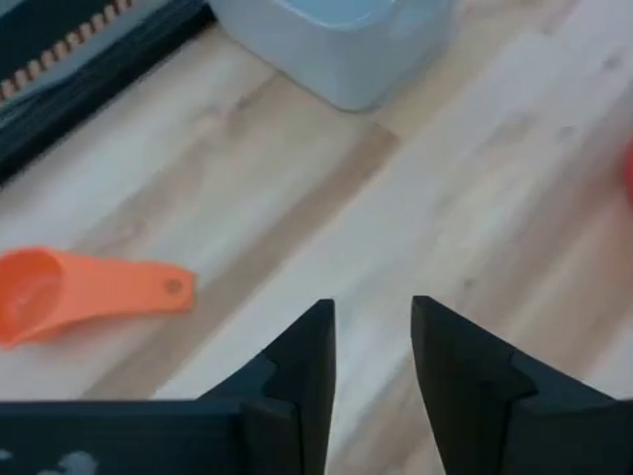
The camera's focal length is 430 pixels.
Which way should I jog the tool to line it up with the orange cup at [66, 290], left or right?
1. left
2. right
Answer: 1. left
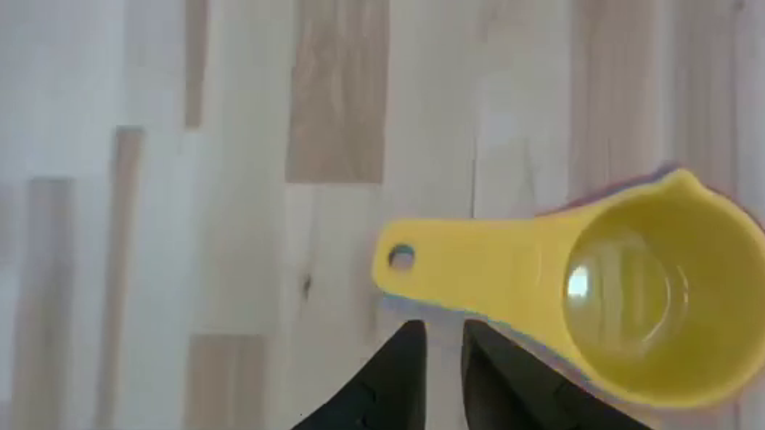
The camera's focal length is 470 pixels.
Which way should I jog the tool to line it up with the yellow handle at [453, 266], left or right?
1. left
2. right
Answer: 2. right
